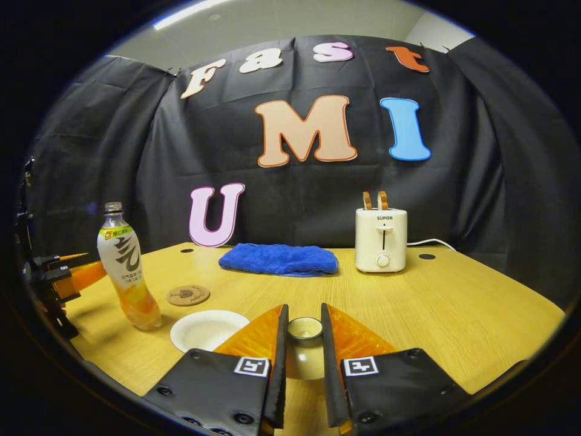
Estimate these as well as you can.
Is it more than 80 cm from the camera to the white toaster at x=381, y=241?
nope
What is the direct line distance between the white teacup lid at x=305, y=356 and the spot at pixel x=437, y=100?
98.8 cm
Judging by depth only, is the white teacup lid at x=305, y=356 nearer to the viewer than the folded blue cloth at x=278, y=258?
yep
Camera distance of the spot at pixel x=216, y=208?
86.9 cm
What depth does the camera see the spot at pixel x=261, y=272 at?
50.2 cm
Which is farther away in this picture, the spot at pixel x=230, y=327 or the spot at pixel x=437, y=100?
the spot at pixel x=437, y=100
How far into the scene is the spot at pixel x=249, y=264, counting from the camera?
51.8 cm
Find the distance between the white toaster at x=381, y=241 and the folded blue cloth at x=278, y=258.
28.2 cm
